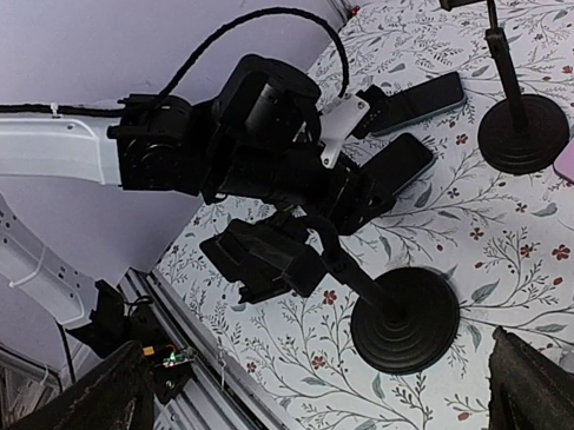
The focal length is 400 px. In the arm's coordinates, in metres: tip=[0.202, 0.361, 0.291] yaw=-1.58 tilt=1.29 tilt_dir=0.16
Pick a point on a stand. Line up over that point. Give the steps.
Stand: at (523, 132)
Going straight down, the gripper lands at: (497, 427)
Offset right in the image ≈ 0.117 m
Offset up in the image ≈ 0.285 m
Image right, in the arm's axes = (cos(yaw), sin(yaw)) = (cos(-1.58), sin(-1.58)) = (-0.009, -1.000)
Image up, in the arm's axes = (-sin(yaw), cos(yaw)) = (1.000, -0.009)
Move = offset right × image right + offset up × image up = 0.117 × (-0.009, -1.000) + 0.285 × (1.000, -0.009) = (0.284, -0.120) m
Goal = tip + move = (0.202, 0.361) + (0.284, -0.120) = (0.486, 0.241) m
Distance to move = √(0.284² + (-0.120)²) = 0.308 m
Lined up to begin with (within 0.02 m)? 0.308 ≥ 0.02, so no
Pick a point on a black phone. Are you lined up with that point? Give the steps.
Black phone: at (406, 157)
Going straight down, the gripper lands at: (497, 427)
Offset right in the image ≈ -0.028 m
Offset up in the image ≈ 0.332 m
Image right, in the arm's axes = (cos(yaw), sin(yaw)) = (cos(-1.58), sin(-1.58)) = (-0.009, -1.000)
Image up, in the arm's axes = (-sin(yaw), cos(yaw)) = (1.000, -0.009)
Move = offset right × image right + offset up × image up = -0.028 × (-0.009, -1.000) + 0.332 × (1.000, -0.009) = (0.332, 0.025) m
Goal = tip + move = (0.202, 0.361) + (0.332, 0.025) = (0.534, 0.386) m
Distance to move = √(0.332² + 0.025²) = 0.333 m
Lined up (within 0.02 m)? 0.333 ≥ 0.02, so no
